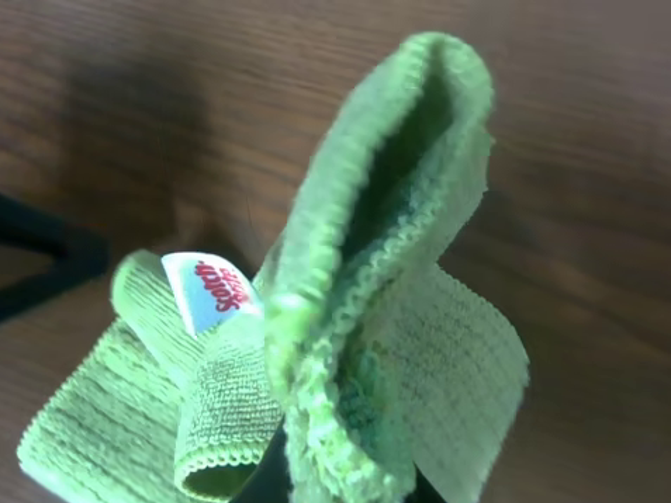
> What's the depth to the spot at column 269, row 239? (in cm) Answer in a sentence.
The camera is 21.1 centimetres from the spot at column 269, row 239.
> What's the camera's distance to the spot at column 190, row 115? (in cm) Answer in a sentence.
The spot at column 190, row 115 sits about 23.4 centimetres away.
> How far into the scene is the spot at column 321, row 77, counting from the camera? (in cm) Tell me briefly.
Approximately 23.6 centimetres.
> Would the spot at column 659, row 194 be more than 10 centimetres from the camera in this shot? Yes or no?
yes
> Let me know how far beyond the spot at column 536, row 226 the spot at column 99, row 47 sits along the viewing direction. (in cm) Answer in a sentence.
The spot at column 99, row 47 sits 4.6 centimetres further back.
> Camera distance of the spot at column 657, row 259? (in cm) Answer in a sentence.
I'd estimate 19.9 centimetres.
